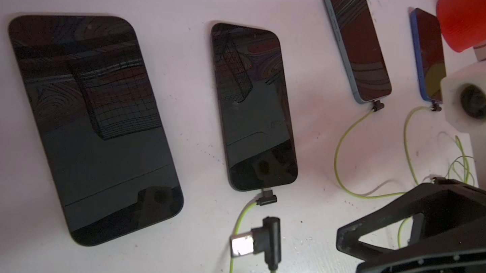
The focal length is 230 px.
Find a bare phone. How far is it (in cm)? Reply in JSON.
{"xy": [93, 126], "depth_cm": 15.8}
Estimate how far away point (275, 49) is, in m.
0.236
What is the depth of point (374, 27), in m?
0.330
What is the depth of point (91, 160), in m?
0.155
